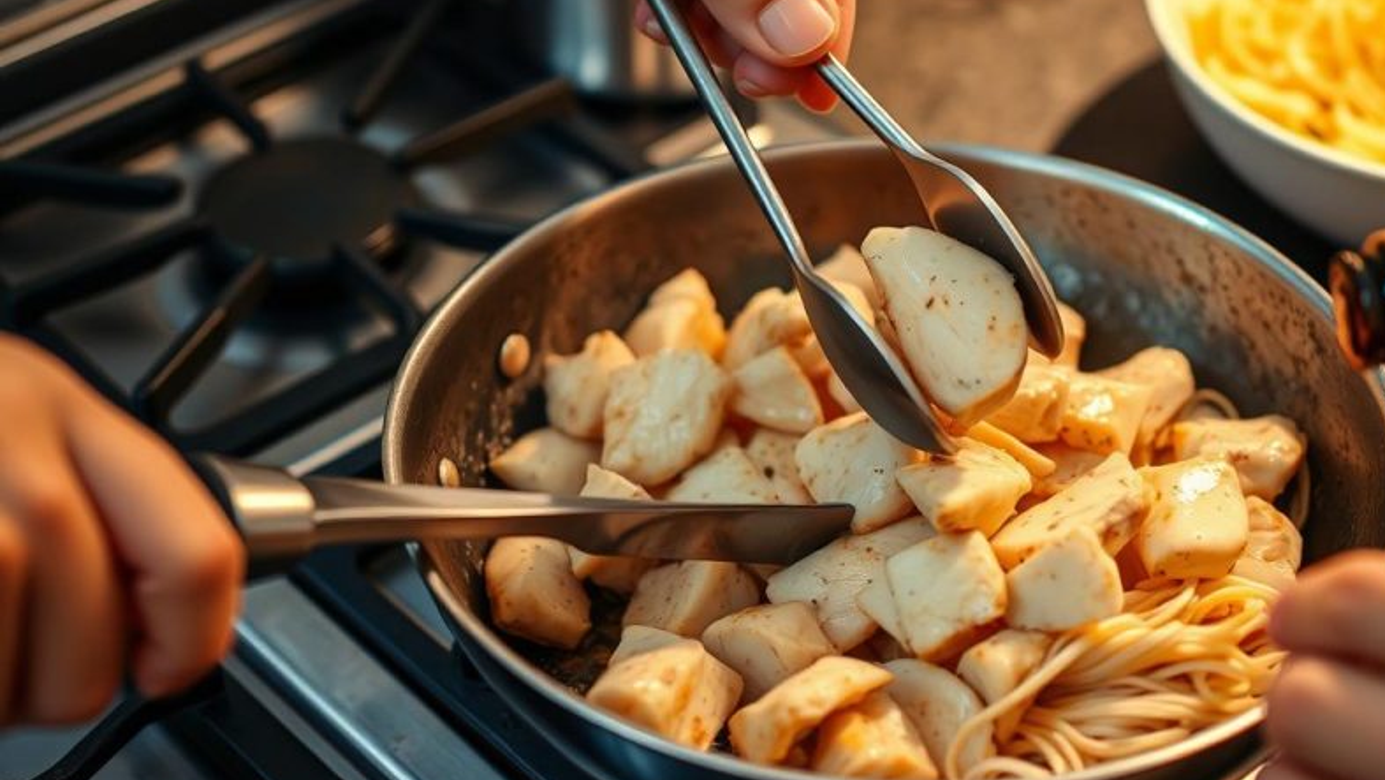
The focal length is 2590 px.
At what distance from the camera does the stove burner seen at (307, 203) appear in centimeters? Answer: 87 cm.
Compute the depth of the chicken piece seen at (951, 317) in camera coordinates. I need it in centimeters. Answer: 70 cm.
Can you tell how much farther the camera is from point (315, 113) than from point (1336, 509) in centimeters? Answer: 19 cm.
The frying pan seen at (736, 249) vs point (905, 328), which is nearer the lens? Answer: Point (905, 328).
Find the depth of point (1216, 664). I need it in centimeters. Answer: 69 cm.
